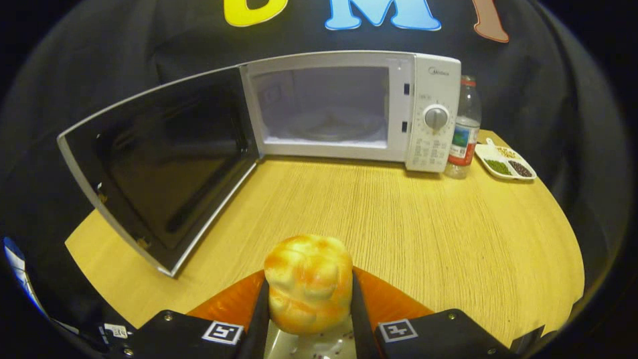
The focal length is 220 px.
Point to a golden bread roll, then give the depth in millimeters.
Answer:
(309, 284), 101 millimeters

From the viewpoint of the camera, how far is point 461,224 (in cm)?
27.6

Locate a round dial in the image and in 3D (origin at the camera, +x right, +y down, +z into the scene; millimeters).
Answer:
(436, 116), at (188, -115, 301)

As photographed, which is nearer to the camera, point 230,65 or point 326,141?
point 326,141

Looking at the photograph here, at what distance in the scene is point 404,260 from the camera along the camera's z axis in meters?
0.243

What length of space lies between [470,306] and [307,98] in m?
0.444

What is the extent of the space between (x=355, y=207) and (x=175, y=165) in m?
0.272

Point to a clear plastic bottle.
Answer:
[465, 130]

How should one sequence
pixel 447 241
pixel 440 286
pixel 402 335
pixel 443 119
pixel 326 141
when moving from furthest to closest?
1. pixel 326 141
2. pixel 443 119
3. pixel 447 241
4. pixel 440 286
5. pixel 402 335

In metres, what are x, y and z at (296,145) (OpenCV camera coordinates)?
(-0.044, -0.078, 0.433)

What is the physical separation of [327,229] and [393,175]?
189 millimetres

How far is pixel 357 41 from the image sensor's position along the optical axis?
0.523 metres

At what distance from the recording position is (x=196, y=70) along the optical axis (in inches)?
27.69

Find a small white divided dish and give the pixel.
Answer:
(507, 161)

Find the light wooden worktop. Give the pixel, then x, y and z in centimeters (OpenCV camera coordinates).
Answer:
(385,223), at (9.8, 7.3, 30.5)

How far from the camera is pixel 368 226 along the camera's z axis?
306mm

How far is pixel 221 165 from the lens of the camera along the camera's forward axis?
0.331 meters

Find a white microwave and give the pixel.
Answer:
[352, 106]

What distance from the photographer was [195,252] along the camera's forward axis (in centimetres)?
27.8

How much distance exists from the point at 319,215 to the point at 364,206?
73 millimetres

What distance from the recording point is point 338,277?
0.355 ft

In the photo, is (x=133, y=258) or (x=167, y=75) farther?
(x=167, y=75)

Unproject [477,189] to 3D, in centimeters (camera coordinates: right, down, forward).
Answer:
(30.1, 1.8, 33.6)
